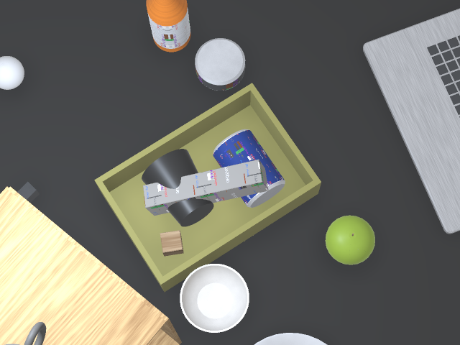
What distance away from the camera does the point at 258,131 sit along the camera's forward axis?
1723 mm

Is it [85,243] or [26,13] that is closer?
[85,243]

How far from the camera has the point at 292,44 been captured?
1768 mm

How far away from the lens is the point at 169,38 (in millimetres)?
1709

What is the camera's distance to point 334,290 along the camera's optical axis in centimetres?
165.3

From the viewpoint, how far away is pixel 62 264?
1.37 meters

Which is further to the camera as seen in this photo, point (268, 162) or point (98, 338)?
point (268, 162)

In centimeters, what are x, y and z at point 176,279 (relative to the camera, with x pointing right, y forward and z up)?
(-8.5, 161.9, -16.9)

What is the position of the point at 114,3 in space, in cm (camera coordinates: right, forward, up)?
(-20.2, 179.2, 29.5)

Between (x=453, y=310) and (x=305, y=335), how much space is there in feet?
0.80

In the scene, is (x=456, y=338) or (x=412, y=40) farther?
(x=412, y=40)

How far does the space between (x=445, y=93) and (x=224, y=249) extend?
1.513ft

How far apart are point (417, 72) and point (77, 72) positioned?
581 millimetres

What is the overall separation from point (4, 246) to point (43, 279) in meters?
0.07

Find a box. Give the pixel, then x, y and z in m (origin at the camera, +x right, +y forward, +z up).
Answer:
[208,186], at (-0.033, 1.598, -0.022)

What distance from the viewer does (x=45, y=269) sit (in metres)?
1.37

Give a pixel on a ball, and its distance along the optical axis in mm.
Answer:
(11, 72), 1705 mm

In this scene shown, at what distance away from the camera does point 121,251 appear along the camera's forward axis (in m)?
1.67

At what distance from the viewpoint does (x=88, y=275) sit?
1369 millimetres
